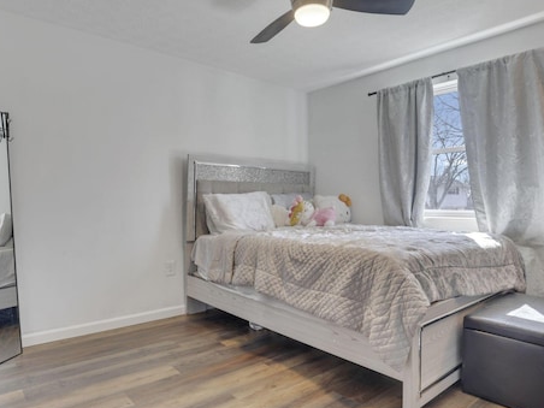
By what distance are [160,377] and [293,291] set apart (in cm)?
95

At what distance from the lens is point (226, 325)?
320 centimetres

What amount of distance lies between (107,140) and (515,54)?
129 inches

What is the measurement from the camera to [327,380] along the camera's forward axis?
7.24 feet

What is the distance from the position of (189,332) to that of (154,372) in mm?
732

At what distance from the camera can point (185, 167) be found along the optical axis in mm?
3497

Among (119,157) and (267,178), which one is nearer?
(119,157)

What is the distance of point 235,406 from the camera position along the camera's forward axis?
1.91 meters

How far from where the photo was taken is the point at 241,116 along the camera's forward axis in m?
3.97

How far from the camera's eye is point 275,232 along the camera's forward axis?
3037 mm

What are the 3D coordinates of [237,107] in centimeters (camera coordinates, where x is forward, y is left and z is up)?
(395, 37, 102)

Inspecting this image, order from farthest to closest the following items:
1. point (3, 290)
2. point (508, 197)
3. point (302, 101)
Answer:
point (302, 101) → point (508, 197) → point (3, 290)

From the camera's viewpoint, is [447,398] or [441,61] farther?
[441,61]

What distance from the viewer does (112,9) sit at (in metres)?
2.57

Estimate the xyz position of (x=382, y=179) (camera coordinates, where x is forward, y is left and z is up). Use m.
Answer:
(3.76, -1.09, 0.24)

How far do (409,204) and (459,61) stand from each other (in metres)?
1.30

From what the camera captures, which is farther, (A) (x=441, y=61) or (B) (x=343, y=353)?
(A) (x=441, y=61)

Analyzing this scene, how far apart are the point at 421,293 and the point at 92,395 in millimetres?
1816

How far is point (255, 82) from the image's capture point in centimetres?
413

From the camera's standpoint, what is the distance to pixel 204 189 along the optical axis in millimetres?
3497

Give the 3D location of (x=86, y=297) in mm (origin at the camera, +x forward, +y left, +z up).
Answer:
(2900, 1495, -754)

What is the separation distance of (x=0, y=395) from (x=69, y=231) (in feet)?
3.97

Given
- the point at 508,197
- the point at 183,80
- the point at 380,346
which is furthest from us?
the point at 183,80
